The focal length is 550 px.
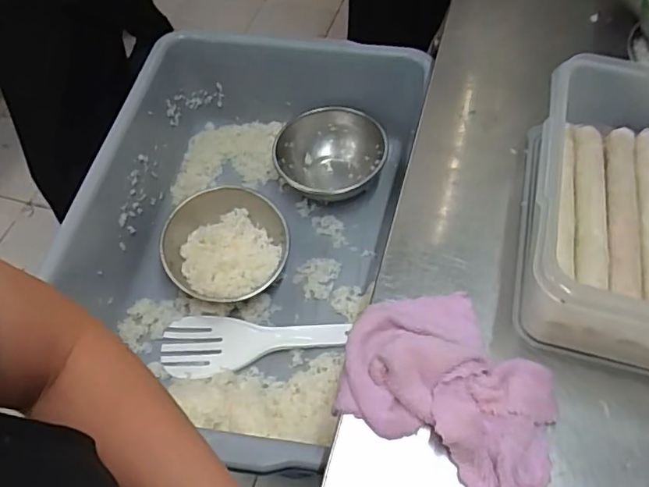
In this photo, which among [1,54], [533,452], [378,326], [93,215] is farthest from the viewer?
[1,54]

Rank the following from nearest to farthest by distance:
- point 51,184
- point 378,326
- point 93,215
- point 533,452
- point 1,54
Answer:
point 533,452 < point 378,326 < point 93,215 < point 1,54 < point 51,184

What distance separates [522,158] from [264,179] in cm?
44.7

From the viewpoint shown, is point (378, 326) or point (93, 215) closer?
point (378, 326)

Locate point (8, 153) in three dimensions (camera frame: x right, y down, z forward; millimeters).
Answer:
(-1004, -286, 1747)

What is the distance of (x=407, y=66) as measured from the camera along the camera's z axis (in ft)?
2.68

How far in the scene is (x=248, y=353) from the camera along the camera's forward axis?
2.359ft

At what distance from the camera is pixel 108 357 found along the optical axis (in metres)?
0.34

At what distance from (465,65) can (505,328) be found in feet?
1.50

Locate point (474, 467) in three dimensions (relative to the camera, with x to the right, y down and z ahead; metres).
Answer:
(0.106, 0.159, 0.389)

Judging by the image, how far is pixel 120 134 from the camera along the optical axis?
2.389ft

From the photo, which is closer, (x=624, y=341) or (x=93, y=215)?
(x=624, y=341)

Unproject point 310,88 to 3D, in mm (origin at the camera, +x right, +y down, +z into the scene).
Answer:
(-22, -248, 881)

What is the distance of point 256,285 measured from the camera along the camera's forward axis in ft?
2.46

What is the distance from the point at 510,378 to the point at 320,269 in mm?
412

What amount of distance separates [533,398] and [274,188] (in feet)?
1.86

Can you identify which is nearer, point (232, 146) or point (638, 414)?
point (638, 414)

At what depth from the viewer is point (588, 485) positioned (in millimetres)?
399

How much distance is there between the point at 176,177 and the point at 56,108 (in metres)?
0.25

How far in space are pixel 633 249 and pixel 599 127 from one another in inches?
5.49

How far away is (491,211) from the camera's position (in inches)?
22.08

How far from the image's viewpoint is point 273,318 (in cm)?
76.0

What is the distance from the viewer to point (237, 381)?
27.57 inches
